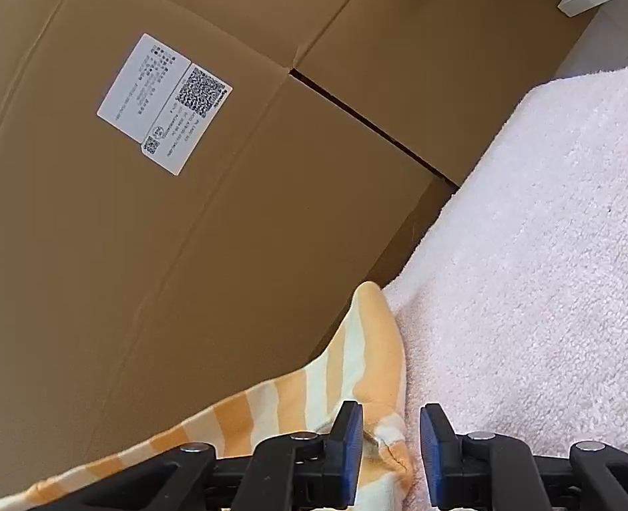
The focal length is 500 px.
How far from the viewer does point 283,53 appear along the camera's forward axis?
391 millimetres

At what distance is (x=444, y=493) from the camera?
0.088 m

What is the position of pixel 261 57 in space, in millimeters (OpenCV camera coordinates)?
(-48, -163, 390)

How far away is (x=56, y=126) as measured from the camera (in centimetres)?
38.9

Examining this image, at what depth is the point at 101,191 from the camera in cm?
40.6

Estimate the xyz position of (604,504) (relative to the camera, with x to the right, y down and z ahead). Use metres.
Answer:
(0.043, 0.038, 0.059)

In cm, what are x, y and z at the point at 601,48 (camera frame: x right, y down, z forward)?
(22.3, -17.4, 32.9)

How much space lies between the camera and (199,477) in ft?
0.258

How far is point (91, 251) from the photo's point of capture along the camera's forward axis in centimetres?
41.6

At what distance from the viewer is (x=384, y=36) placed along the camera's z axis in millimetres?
390

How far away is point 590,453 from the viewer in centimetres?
7.6

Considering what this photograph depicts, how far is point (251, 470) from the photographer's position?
82 mm
